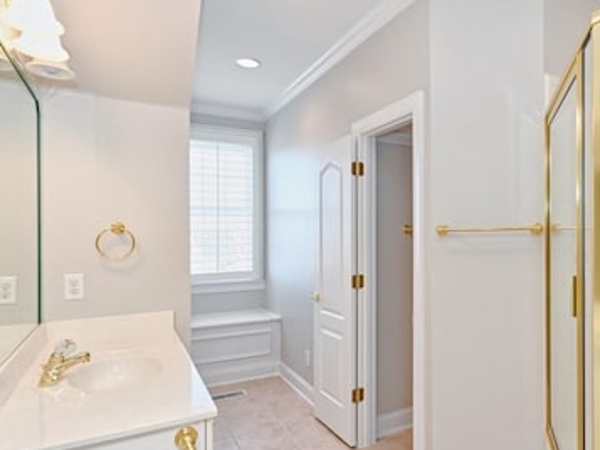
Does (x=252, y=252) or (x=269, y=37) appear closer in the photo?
(x=269, y=37)

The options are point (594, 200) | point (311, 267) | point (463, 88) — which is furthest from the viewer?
point (311, 267)

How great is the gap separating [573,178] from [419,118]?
86 centimetres

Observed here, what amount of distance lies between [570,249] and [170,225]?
76.6 inches

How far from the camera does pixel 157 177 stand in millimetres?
2339

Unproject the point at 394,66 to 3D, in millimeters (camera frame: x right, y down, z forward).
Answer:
(538, -884, 2208)

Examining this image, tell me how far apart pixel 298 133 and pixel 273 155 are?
69 centimetres

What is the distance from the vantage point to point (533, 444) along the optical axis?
5.59ft

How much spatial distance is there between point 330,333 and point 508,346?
1.33m

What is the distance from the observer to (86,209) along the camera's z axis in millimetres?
2227

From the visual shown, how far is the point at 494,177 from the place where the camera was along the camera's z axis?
5.86ft

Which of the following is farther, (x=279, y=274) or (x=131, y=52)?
(x=279, y=274)

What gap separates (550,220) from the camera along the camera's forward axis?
164cm

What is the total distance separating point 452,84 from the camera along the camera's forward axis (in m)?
1.87

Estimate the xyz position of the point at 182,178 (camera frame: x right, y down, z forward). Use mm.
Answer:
(-587, -247, 2374)

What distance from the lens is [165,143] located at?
2.36 m

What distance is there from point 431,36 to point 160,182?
5.16 ft

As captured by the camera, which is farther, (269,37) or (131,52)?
(269,37)

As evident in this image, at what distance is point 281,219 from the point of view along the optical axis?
3.96 m

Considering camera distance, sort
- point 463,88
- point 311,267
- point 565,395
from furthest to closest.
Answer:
point 311,267 → point 463,88 → point 565,395

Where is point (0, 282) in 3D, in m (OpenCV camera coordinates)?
(-0.91, 0.18, 1.53)

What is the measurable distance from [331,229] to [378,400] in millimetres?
1230

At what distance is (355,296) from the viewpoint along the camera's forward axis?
8.36 feet
